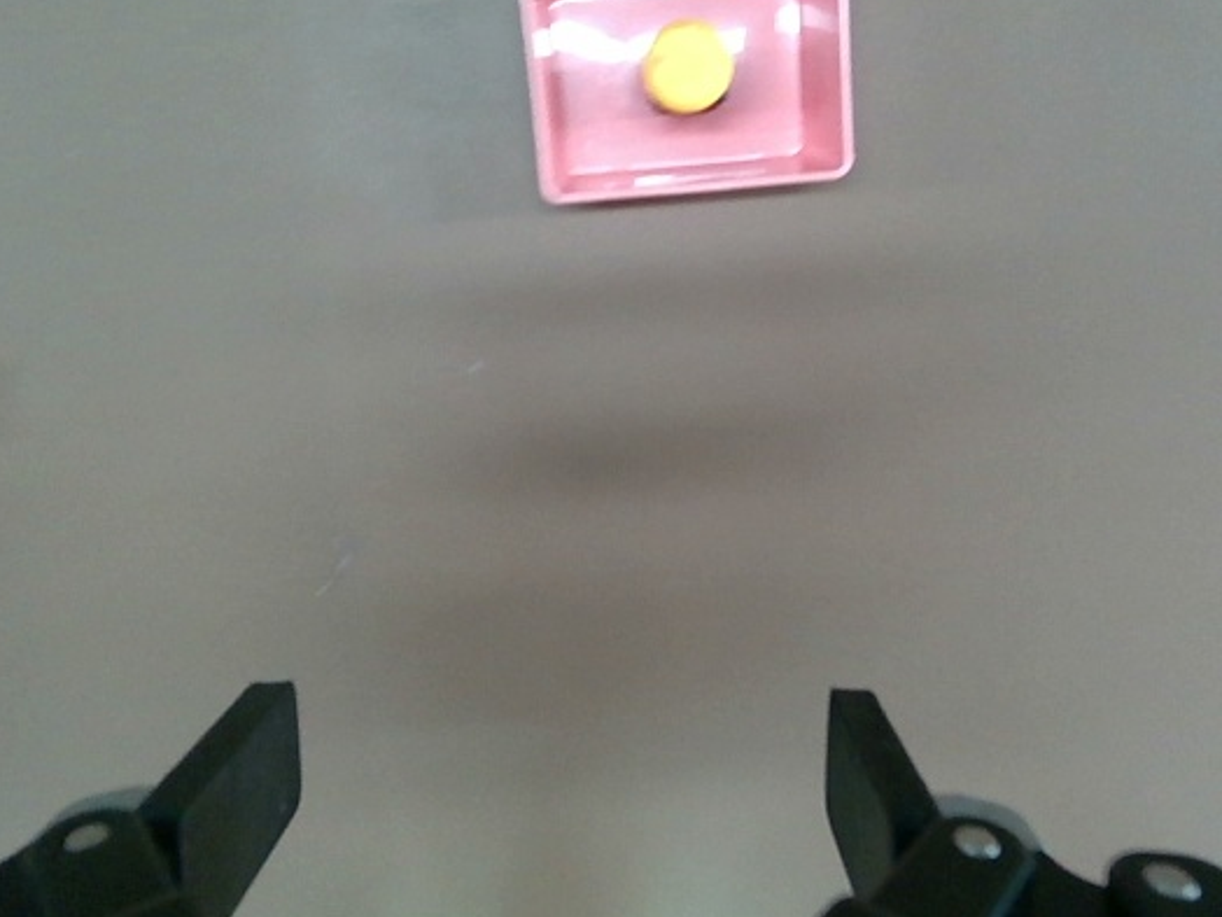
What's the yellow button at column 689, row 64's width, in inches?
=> approx. 1.6 in
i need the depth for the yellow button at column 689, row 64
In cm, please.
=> approx. 39.4 cm
